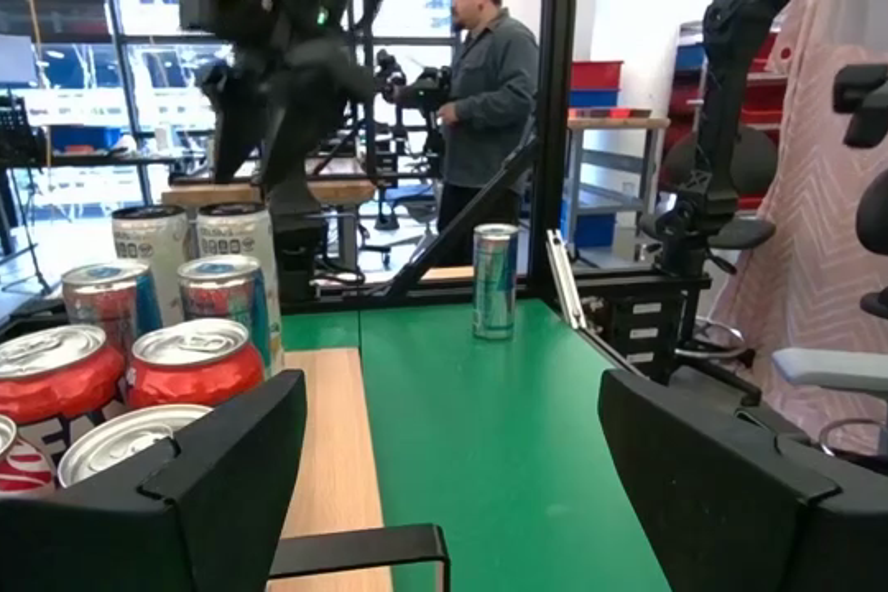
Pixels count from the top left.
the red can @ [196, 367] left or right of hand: left
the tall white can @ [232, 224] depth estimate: 40.9 cm
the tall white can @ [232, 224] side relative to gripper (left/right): left
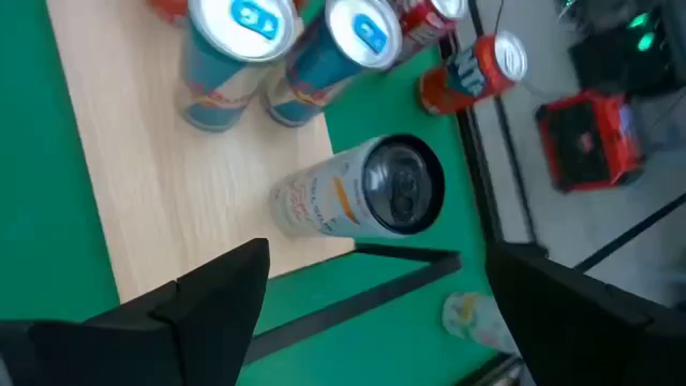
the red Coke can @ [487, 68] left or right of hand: right
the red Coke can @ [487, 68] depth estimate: 37.0 cm
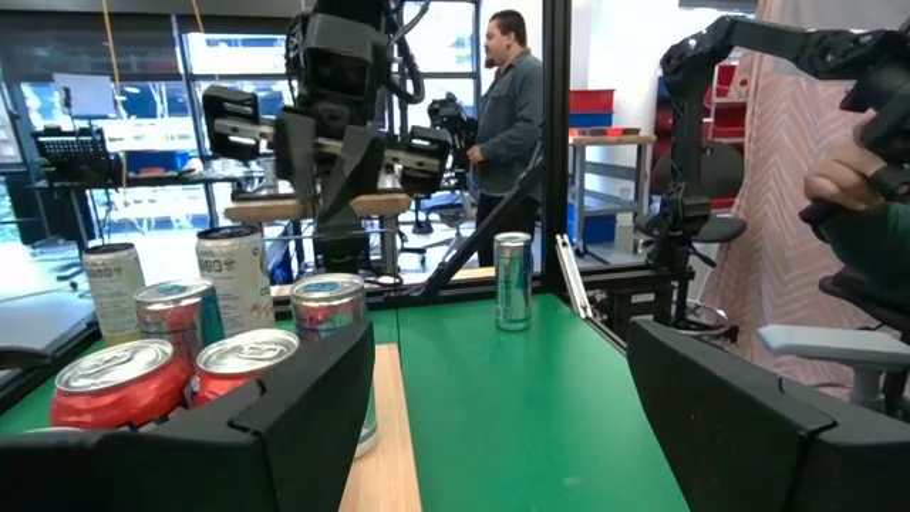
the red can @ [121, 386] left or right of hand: left
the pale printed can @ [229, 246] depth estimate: 40.7 cm
